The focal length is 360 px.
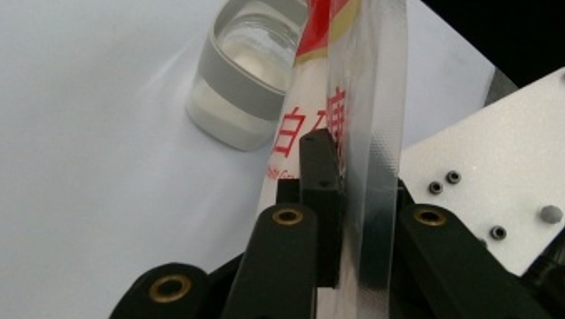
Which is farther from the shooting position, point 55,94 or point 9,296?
point 55,94

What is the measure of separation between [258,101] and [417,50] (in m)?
0.284

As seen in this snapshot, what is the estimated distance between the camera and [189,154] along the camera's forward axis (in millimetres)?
287

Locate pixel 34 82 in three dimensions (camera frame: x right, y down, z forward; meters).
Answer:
(-0.176, -0.055, 0.264)

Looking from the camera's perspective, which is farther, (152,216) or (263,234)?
(152,216)

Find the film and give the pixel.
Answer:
[368, 122]

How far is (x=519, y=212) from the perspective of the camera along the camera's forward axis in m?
0.107

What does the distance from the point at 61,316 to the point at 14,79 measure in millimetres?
164

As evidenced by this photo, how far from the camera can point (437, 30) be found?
1.488 ft

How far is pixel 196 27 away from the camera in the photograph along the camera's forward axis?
32.6 centimetres

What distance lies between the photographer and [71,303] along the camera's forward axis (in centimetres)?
23.1

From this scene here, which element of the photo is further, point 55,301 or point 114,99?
point 114,99

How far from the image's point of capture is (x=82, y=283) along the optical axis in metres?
0.236

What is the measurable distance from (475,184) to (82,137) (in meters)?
0.255

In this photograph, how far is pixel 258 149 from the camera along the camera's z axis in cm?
30.9

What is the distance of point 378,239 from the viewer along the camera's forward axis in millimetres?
74

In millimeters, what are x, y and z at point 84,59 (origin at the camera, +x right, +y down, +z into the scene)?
(-151, -77, 282)

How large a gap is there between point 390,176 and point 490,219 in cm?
5.7
